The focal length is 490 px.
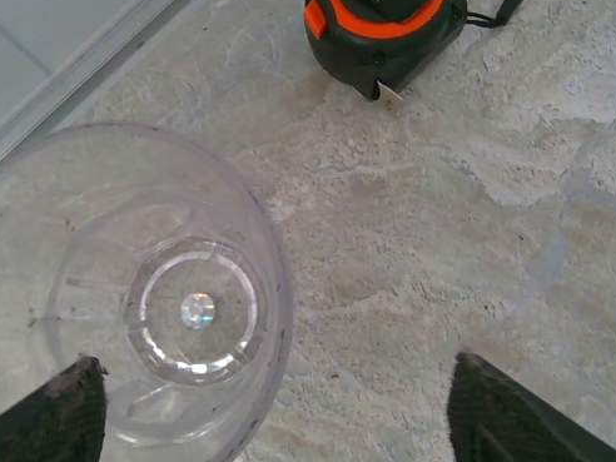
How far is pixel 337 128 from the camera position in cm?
20.0

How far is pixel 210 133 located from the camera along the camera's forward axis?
0.661ft

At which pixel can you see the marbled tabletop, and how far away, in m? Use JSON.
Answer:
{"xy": [473, 225], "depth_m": 0.191}

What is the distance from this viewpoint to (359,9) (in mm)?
171

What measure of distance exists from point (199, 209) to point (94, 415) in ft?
0.378

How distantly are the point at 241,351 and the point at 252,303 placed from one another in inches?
0.72

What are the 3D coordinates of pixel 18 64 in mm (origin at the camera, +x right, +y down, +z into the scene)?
(-144, -82, 229)

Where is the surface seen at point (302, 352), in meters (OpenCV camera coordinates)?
(-0.002, 0.045, 0.185)

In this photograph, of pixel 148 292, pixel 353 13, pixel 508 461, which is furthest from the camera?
pixel 148 292

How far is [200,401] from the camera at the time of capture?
18.3cm

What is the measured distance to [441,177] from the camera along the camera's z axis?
0.195m

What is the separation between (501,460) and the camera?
8.5cm

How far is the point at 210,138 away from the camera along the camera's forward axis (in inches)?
7.91

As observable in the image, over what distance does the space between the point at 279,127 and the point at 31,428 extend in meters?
0.155

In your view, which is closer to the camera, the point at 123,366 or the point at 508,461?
the point at 508,461

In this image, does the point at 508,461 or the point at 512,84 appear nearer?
the point at 508,461

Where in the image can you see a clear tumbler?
[104, 313]

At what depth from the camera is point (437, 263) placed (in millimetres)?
189

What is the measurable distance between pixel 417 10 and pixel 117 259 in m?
0.146
